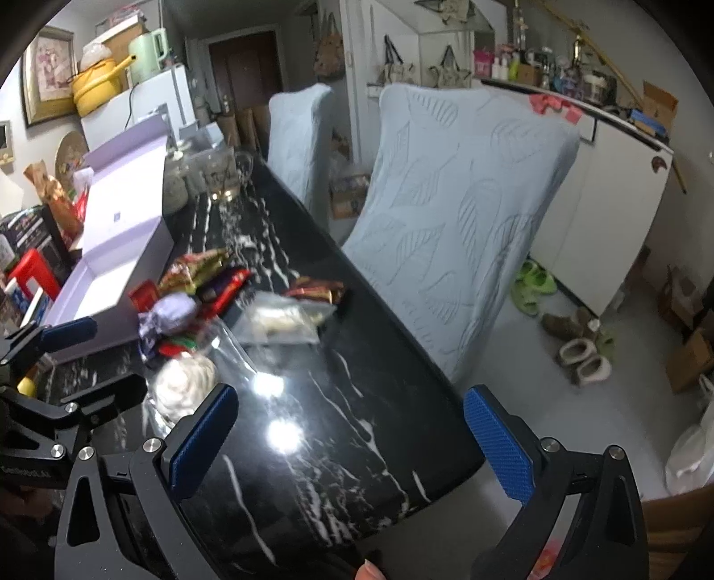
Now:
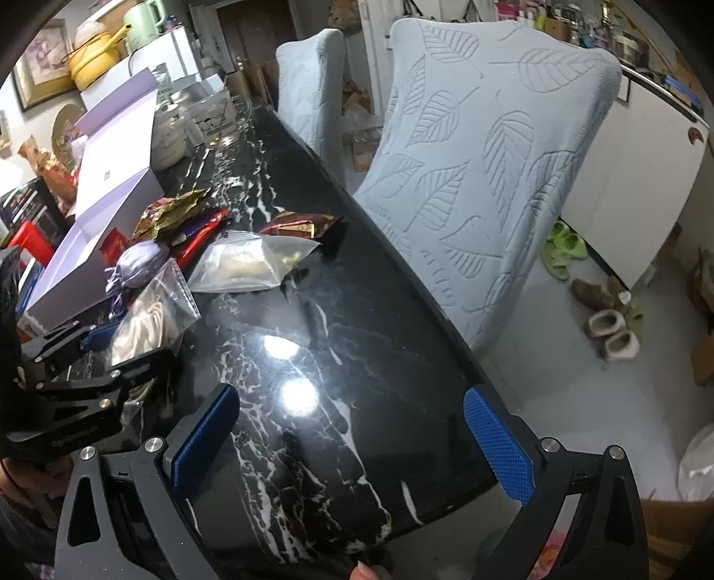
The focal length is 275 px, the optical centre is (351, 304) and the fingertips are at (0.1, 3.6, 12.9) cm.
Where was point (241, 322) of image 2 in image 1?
[278, 367]
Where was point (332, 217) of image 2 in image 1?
[342, 285]
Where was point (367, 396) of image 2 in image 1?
[383, 416]
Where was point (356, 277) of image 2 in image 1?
[366, 333]
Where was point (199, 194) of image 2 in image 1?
[222, 254]
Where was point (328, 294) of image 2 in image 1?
[346, 346]
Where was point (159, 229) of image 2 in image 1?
[195, 285]
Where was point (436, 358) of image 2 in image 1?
[429, 390]
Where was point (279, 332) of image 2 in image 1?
[311, 375]
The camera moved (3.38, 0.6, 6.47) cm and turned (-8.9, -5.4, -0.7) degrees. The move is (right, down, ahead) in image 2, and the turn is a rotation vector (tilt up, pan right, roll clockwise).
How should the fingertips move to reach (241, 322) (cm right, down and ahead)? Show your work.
In image 1: (278, 367)
Lens distortion: small
With the camera's turn undone = (278, 367) rotated by (8.9, 5.4, 0.7) degrees = (306, 322)
Shift in x = 306 - 241 = 65 px
Pixels from centre = 306 - 351 = -45 px
Depth = (focal length · move right - pixels from centre · move ahead) / shift = (275 · 3.38 - (-45) · 6.47) / 65 = (929.5 - (-291.15)) / 65 = 1220.65 / 65 = 18.8 cm
Right of the camera ≈ -7.9 cm
Down from the camera ≈ 1.3 cm
From the fingertips = (right, down, depth) - fingertips = (-7.9, 1.3, 18.8) - (0.1, 3.6, 12.9) = (-8.0, -2.3, 5.9) cm
Would closing now pinch that exact spot? no
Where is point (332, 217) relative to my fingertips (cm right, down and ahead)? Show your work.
In image 1: (342, 285)
Lens distortion: small
With the camera's turn undone = (342, 285) rotated by (8.9, 5.4, 0.7) degrees = (369, 241)
Shift in x = 369 - 332 = 37 px
Pixels from centre = 369 - 351 = 18 px
Depth = (focal length · move right - pixels from centre · move ahead) / shift = (275 · 3.38 - 18 · 6.47) / 37 = (929.5 - 116.46) / 37 = 813.04 / 37 = 22.0 cm
Right of the camera ≈ -1.6 cm
Down from the camera ≈ -7.2 cm
From the fingertips = (right, down, depth) - fingertips = (-1.6, -7.2, 22.0) - (0.1, 3.6, 12.9) = (-1.7, -10.8, 9.1) cm
Would closing now pinch that exact spot? no
